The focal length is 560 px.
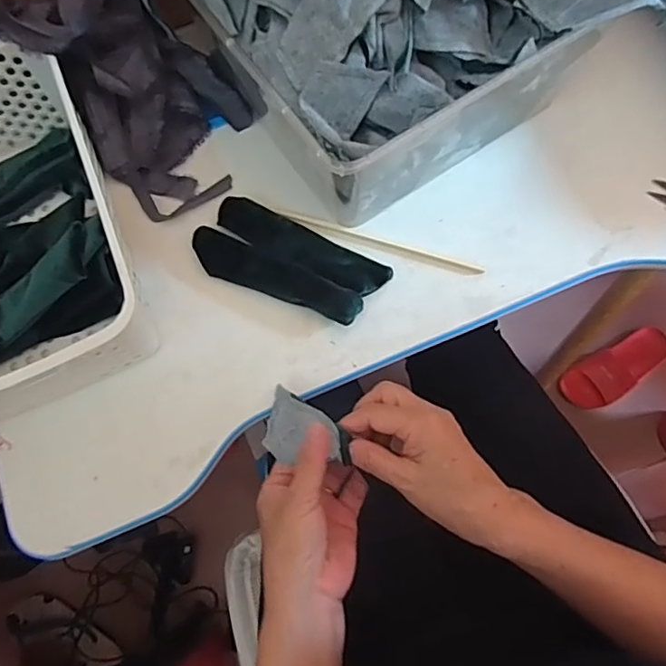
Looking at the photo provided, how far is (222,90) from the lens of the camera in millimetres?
562

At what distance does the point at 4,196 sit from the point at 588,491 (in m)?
0.655

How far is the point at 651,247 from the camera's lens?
0.509 meters

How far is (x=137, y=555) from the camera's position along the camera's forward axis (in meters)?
1.029

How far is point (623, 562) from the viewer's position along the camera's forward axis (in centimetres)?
38.1

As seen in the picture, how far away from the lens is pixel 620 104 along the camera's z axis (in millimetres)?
553

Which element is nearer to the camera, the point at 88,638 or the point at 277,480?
the point at 277,480

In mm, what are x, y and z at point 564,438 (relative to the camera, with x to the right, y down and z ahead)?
(241, 110, 602)

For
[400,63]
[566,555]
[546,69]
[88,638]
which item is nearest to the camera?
[566,555]

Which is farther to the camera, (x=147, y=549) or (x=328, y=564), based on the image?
(x=147, y=549)

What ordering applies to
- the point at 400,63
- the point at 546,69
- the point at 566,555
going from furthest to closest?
the point at 546,69 → the point at 400,63 → the point at 566,555

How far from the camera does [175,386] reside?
0.489 metres

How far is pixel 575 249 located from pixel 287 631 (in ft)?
1.296

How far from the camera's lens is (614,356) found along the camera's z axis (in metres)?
1.105

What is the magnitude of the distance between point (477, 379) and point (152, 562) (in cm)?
74.3

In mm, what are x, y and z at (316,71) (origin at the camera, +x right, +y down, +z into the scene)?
(-13, -196, 411)

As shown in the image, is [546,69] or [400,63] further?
[546,69]

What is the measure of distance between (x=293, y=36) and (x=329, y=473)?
1.114ft

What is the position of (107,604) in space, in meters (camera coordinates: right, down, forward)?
(-0.408, 0.487, 0.995)

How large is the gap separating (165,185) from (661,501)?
3.544 ft

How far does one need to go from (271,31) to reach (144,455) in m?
0.364

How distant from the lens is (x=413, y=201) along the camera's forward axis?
1.743ft

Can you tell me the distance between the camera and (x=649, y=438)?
1111mm
